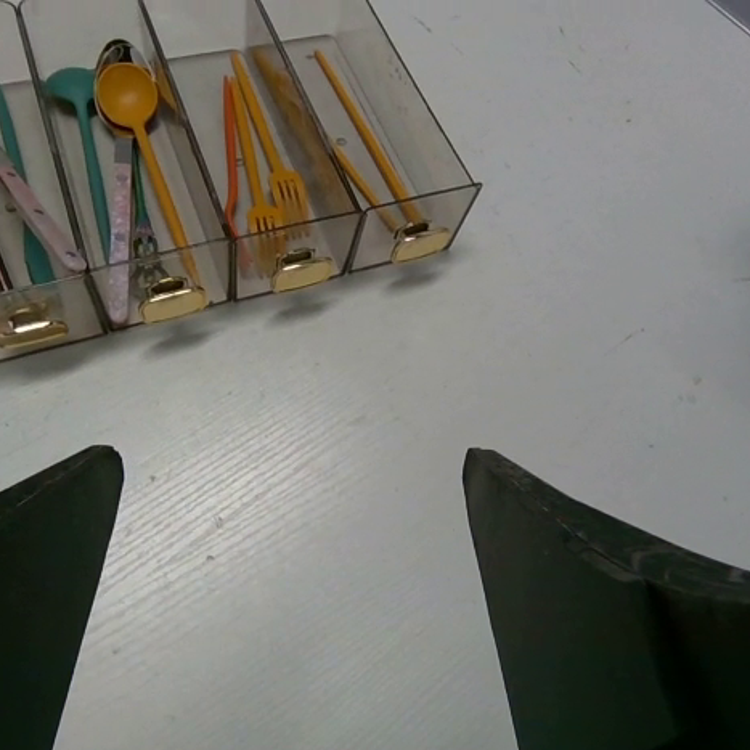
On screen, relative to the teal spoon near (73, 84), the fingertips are lower.
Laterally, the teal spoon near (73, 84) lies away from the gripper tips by 6.6 inches to the left.
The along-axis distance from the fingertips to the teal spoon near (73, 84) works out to 14.4 inches.
